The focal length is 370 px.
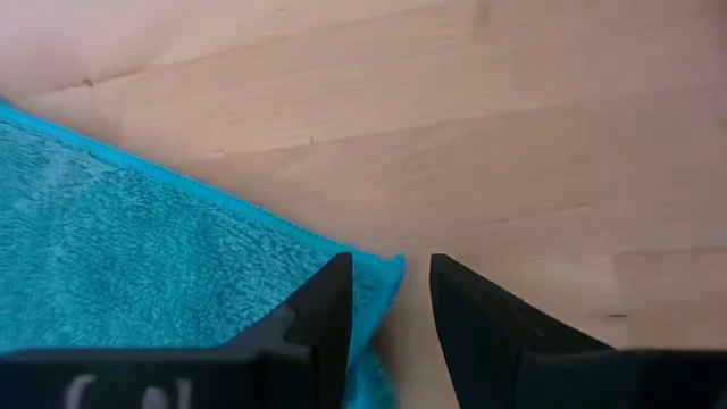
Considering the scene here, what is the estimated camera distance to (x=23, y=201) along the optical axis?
6.57 inches

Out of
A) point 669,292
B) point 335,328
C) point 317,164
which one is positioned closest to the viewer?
point 335,328

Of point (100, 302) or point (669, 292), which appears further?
point (100, 302)

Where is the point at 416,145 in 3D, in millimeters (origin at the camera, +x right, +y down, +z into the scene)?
(19, -21, 130)

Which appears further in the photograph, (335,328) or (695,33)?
(695,33)

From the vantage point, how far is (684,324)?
0.100m

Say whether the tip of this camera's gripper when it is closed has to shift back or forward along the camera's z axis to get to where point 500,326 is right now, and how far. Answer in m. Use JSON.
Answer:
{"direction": "back", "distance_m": 0.041}

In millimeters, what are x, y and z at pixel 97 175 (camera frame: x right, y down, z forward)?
(-116, -13, 160)

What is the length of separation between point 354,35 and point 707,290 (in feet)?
0.462

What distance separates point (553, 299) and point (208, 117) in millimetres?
148

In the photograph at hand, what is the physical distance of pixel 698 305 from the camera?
0.100 meters

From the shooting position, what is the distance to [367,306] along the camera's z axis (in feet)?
0.394

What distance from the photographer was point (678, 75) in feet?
0.368

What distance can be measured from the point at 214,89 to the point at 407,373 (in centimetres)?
13.7

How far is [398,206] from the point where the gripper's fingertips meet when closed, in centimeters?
2.6

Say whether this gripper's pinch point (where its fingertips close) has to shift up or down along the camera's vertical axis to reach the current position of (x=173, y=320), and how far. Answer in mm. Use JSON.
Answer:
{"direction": "down", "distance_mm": 25}

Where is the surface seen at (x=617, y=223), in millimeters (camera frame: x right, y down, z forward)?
(76, 6, 109)

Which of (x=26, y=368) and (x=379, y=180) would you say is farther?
(x=379, y=180)

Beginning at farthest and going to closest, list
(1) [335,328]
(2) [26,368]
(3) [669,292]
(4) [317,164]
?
(4) [317,164], (3) [669,292], (1) [335,328], (2) [26,368]

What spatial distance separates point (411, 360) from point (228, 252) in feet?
0.248

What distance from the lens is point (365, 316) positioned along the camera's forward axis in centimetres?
11.9

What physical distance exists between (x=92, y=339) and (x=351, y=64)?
0.148 m

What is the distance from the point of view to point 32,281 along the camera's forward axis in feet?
0.511

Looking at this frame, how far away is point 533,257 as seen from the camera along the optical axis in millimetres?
113

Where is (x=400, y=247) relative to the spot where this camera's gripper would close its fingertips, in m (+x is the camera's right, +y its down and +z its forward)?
(0.002, -0.004, 0.016)

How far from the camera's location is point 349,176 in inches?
5.31

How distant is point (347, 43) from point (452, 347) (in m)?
0.117
